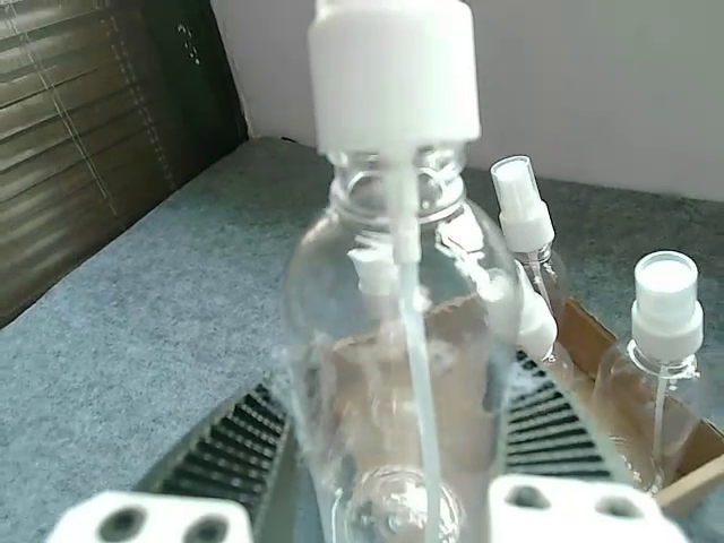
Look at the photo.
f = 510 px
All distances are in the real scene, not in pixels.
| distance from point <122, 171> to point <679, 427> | 53.8 cm |
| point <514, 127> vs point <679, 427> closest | point <679, 427> |
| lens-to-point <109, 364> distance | 39.1 cm |
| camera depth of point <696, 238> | 38.2 cm |
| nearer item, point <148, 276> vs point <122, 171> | point <148, 276> |
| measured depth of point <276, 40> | 54.6 cm |
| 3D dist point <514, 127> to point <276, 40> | 26.8 cm |
